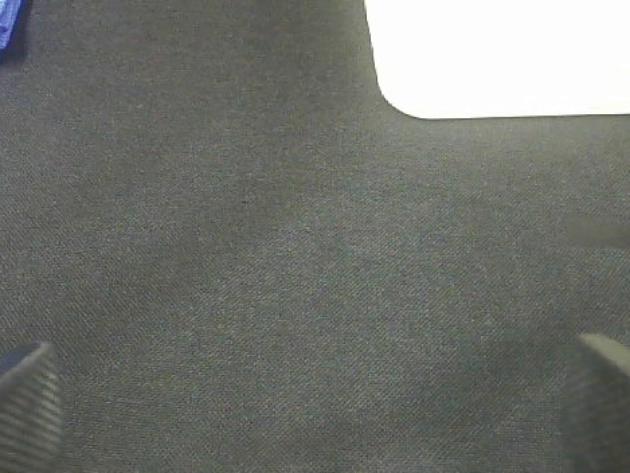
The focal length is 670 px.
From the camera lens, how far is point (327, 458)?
32.3cm

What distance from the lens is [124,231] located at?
38.3 cm

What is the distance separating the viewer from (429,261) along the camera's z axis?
38.0 cm

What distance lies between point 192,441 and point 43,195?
173mm

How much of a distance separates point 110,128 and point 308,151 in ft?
0.412

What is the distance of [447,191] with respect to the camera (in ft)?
1.331

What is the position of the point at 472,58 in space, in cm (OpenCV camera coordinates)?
(10.8, -12.3, 46.1)

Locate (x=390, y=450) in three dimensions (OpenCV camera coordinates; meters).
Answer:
(0.036, 0.102, 0.326)

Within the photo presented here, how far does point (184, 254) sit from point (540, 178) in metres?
0.219

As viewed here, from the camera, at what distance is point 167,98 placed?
0.437 meters

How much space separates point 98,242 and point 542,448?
25.6 centimetres

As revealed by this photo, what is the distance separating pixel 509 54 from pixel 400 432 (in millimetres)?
275

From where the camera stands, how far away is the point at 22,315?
355mm

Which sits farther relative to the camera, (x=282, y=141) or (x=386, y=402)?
(x=282, y=141)

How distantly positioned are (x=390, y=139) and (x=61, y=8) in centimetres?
25.6

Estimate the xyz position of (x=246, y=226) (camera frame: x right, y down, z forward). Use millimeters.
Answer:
(-40, -6, 388)

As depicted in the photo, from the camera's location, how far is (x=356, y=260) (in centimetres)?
37.9

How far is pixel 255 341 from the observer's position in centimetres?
35.2

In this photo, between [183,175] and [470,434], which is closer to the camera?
[470,434]

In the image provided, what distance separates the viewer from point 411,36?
47.0cm

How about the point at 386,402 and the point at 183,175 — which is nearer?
the point at 386,402
